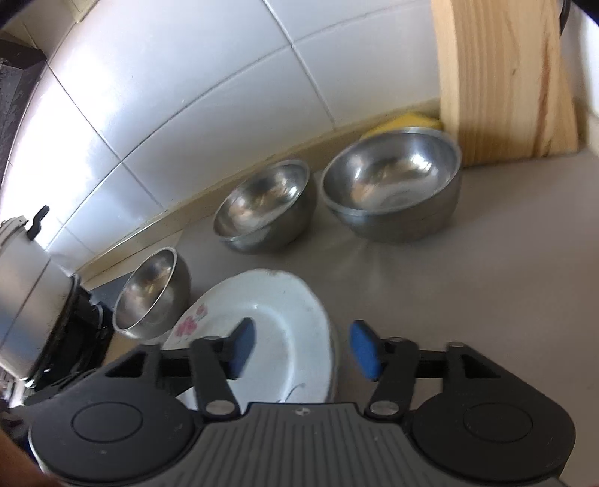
Of the point at (207, 191) and the point at (218, 232), the one nearer the lens is the point at (218, 232).
Seen from the camera, the point at (365, 152) lies further off than the point at (370, 306) by about 1.3 in.
A straight line from the point at (356, 399) to the point at (365, 152) would be 7.6 in long.
Looking at the point at (356, 399) and the point at (140, 233), the camera sits closer to the point at (356, 399).
